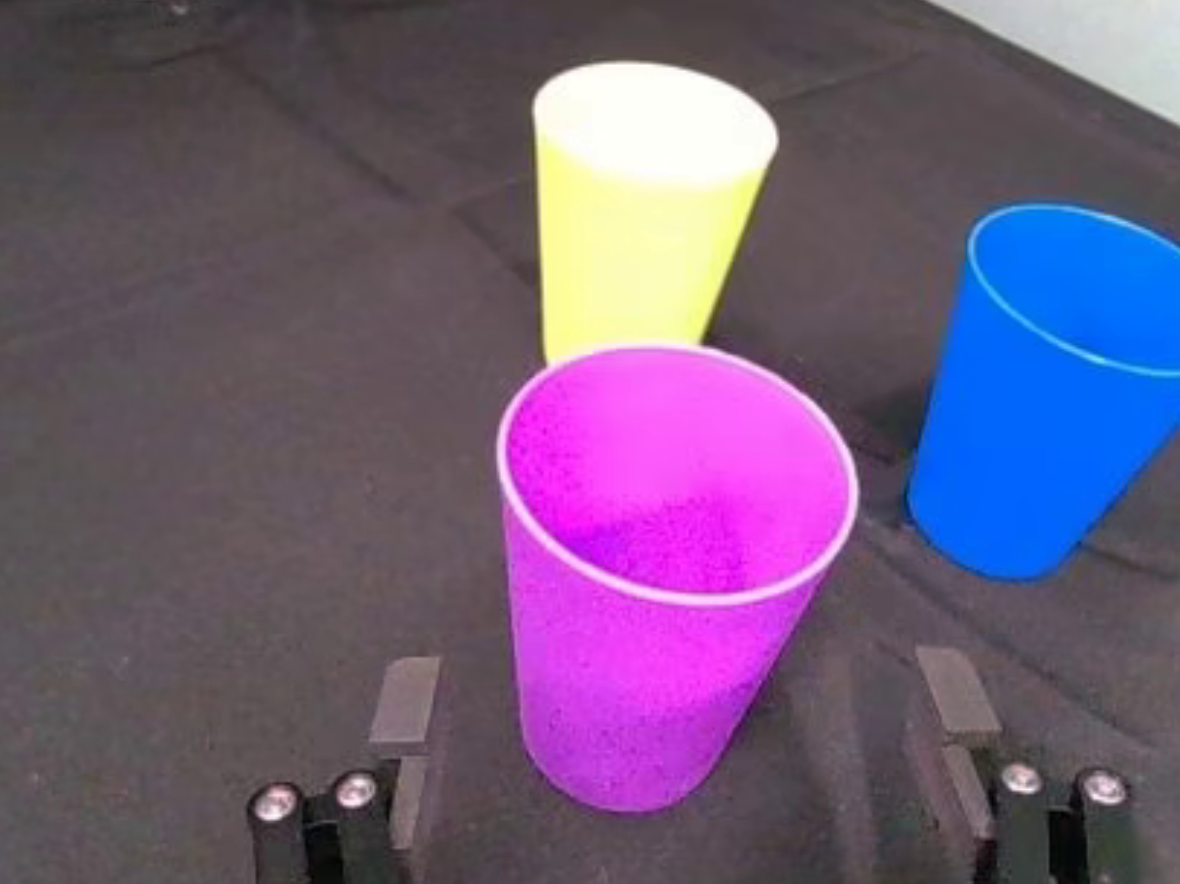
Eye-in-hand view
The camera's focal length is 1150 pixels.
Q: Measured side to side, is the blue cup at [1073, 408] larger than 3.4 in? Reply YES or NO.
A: NO
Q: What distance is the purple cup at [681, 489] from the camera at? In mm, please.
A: The camera is 246 mm from the purple cup at [681, 489].
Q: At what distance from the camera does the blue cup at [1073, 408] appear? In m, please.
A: 0.249 m from the camera.
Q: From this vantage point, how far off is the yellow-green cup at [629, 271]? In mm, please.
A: Roughly 294 mm from the viewpoint.
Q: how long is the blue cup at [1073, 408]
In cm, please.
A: It comes to about 9.3 cm.
